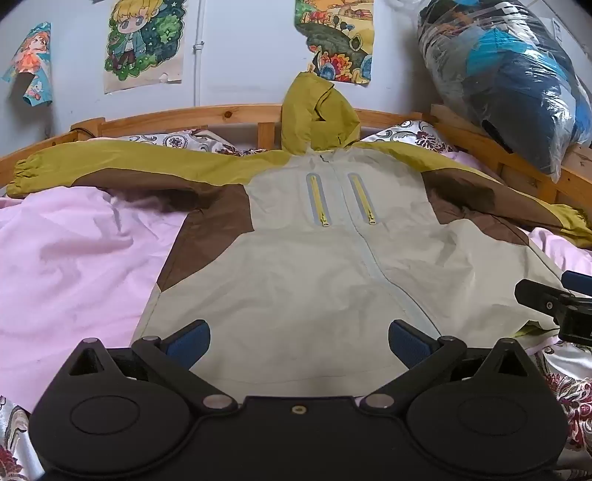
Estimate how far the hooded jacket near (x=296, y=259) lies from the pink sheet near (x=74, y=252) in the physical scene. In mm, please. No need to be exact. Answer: 292
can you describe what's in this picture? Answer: a beige, brown and mustard hooded jacket is spread out on a bed with pink bedding, with a black gripper in the foreground and pictures on the wall behind.
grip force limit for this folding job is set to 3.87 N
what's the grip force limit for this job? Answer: 3.87 N
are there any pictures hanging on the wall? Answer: yes, there are
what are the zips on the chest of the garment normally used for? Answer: opening and closing pockets
